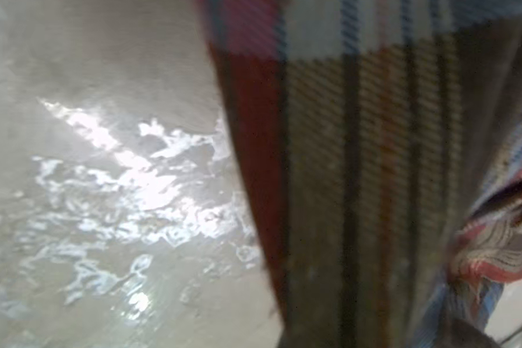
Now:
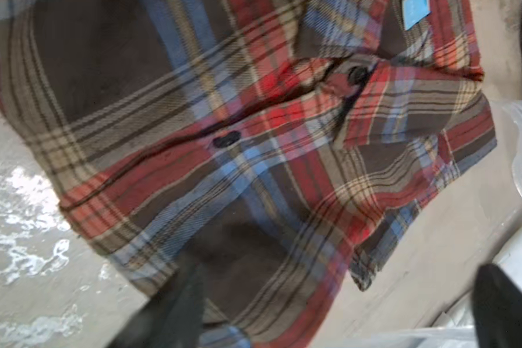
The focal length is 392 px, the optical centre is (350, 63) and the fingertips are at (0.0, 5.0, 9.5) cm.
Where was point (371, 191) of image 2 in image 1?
[482, 259]
